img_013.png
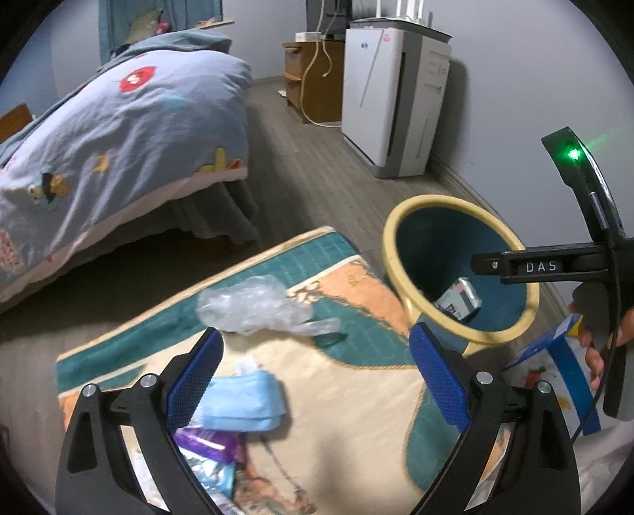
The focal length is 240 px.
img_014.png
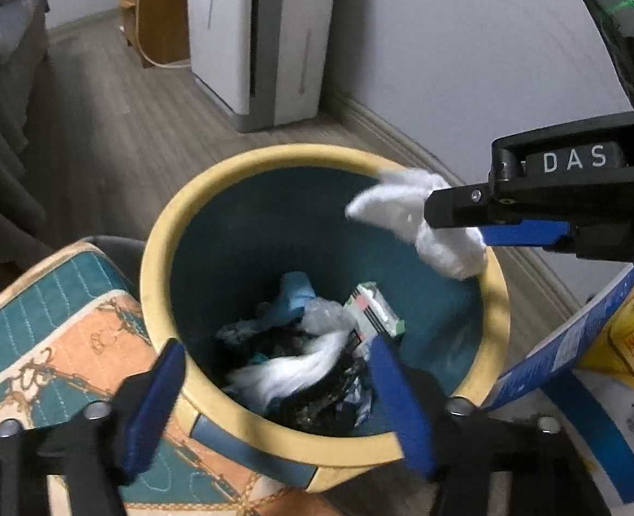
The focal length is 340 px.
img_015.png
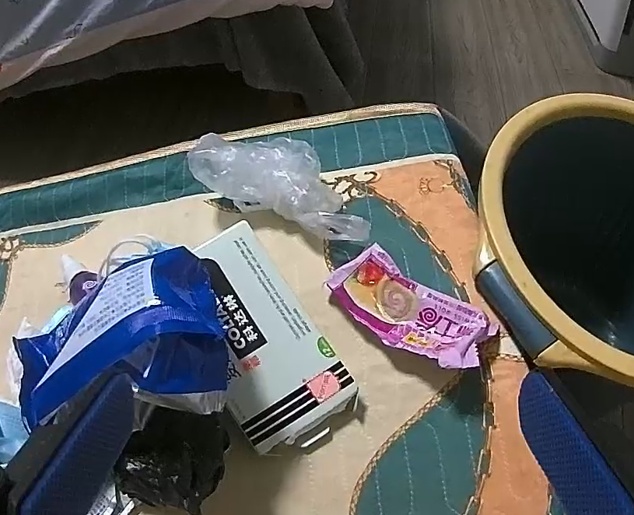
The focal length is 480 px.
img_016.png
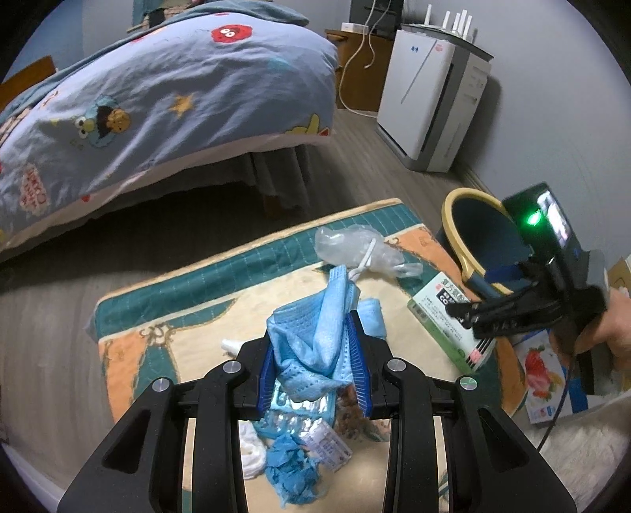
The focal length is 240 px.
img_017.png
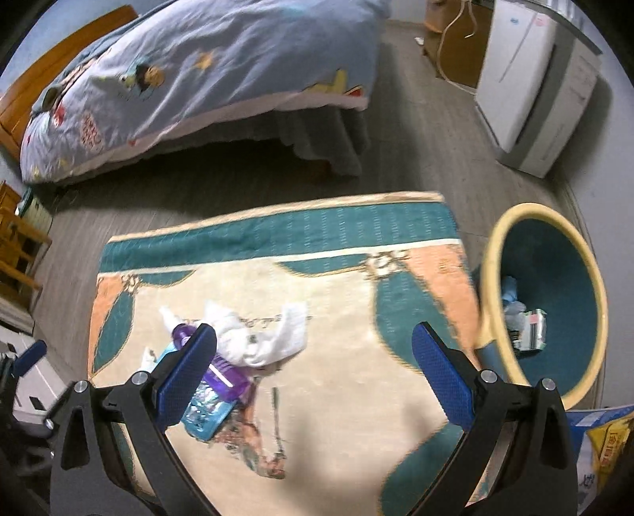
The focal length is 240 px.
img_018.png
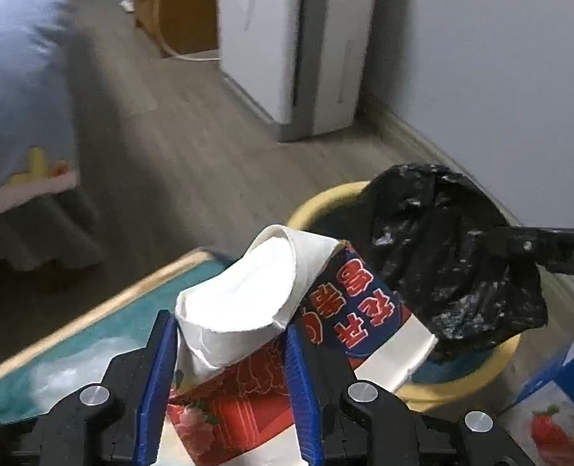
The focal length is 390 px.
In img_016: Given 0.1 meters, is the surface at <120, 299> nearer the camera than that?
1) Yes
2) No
2
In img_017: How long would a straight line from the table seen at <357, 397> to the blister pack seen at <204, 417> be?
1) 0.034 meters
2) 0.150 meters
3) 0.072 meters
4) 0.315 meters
2
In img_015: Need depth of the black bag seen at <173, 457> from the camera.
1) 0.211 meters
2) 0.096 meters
1
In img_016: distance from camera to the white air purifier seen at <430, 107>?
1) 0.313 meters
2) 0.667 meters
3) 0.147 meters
2
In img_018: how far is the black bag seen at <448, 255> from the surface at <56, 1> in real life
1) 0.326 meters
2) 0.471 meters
2
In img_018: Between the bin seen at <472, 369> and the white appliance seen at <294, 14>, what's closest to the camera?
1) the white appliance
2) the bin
2
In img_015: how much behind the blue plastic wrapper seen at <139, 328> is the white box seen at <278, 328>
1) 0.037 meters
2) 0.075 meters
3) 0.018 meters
2
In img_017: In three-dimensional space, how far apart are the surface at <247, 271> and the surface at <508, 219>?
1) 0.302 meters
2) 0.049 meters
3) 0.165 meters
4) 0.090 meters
1
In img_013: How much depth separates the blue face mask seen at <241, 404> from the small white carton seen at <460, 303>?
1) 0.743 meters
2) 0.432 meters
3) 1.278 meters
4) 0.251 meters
4
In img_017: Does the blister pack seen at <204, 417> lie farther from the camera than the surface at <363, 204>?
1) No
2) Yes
1
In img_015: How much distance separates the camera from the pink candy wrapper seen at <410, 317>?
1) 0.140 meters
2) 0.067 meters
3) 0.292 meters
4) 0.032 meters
3
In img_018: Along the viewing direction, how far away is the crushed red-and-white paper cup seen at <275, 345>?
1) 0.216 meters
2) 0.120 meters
2
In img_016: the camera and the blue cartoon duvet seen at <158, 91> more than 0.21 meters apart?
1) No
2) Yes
2
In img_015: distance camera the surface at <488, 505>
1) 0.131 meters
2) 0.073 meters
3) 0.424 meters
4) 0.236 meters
4
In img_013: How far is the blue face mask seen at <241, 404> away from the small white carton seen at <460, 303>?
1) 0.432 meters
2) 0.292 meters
1
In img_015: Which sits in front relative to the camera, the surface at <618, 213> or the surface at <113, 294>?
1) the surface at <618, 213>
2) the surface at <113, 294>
2
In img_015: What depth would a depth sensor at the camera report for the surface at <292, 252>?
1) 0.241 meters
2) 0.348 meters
2
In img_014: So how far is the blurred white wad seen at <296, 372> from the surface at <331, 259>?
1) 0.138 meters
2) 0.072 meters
1
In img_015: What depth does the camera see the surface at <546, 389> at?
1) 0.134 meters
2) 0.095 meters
2
